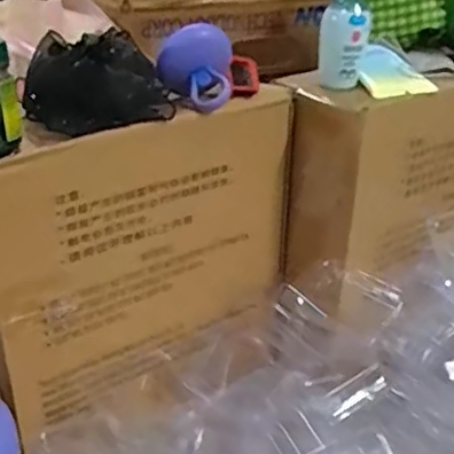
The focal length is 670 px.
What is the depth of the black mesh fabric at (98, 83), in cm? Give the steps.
Edges: (22, 103), (174, 103)
True size: about 10.8 cm
Size in pixels = 174 - 22 = 152 px
Depth = focal length * true size / size in pixels = 670 * 10.8 / 152 = 47.6 cm
